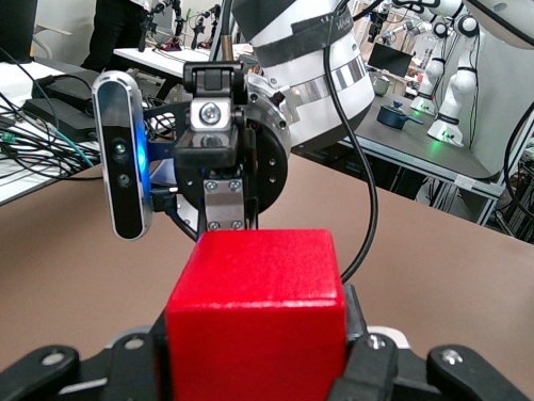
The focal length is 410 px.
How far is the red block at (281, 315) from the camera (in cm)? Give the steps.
Real size ≈ 4.8 cm
Opposite edges: (166, 315), (345, 315)
Size in the image = 345 - 166 = 179 px
Depth = focal length · real size / size in the image = 410 · 4.8 / 179 = 11.0 cm
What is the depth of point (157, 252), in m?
0.639
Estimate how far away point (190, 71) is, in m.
0.219
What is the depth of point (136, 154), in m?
0.255
